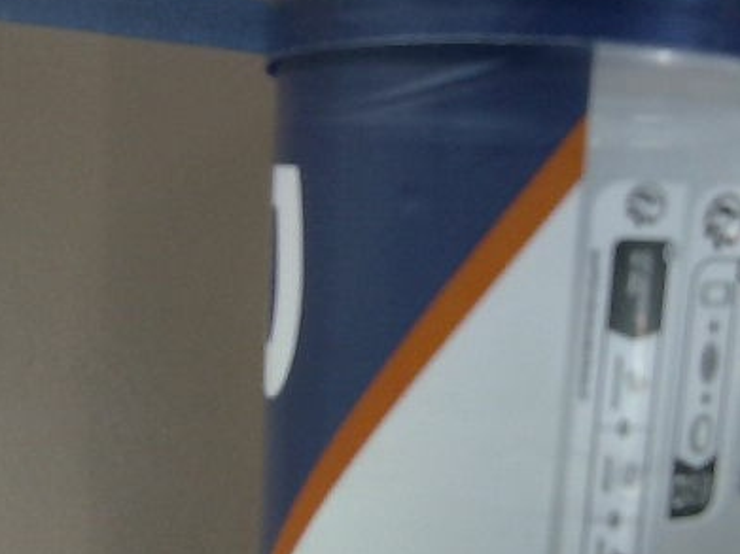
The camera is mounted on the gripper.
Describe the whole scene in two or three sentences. A close-up, slightly blurry view shows part of a container with a dark blue lid and a label in dark blue, orange and white or grey. Small printed icons and panels run along the right side of the label. A plain brownish surface fills the left of the view, with a strip of blue above it.
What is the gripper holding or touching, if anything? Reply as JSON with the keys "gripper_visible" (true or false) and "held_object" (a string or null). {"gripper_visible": false, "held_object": null}
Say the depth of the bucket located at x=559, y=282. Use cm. about 8.8cm
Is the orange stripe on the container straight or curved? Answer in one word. Curved
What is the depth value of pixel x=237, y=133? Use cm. about 16.5cm
